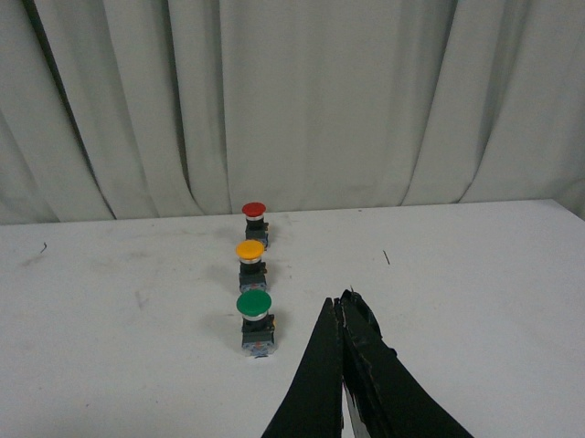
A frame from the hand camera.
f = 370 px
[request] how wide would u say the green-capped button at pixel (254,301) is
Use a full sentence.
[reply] A gripper closing on the green-capped button at pixel (254,301) needs an opening of about 3.7 centimeters.
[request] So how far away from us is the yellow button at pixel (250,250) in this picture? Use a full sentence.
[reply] The yellow button at pixel (250,250) has a depth from the camera of 48.1 centimeters.
